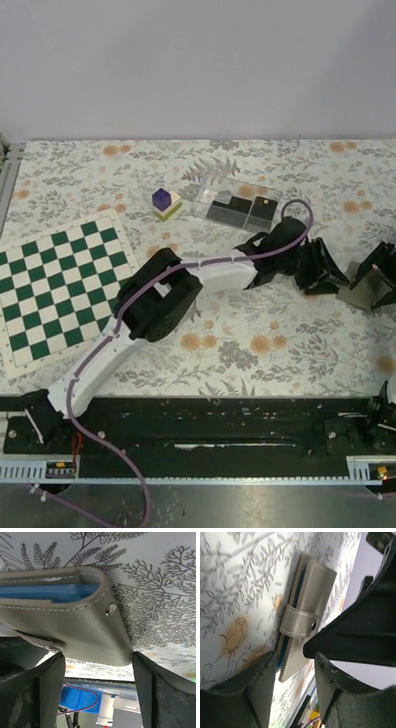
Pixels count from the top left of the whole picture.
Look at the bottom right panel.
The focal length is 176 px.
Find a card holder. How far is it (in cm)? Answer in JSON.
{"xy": [314, 585], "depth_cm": 14.0}
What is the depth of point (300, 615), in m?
0.136
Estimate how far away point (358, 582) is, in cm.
40.7
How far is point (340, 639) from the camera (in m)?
0.149
